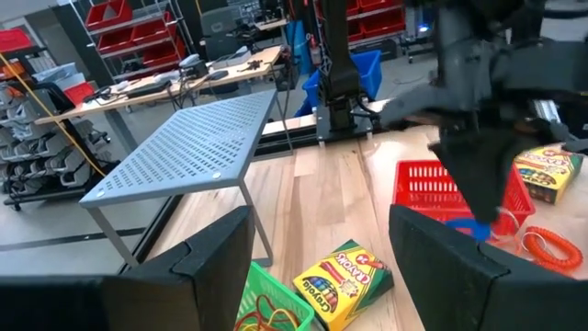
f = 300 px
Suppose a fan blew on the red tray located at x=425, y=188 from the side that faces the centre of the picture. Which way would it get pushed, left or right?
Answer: right
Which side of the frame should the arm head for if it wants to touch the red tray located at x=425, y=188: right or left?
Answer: right
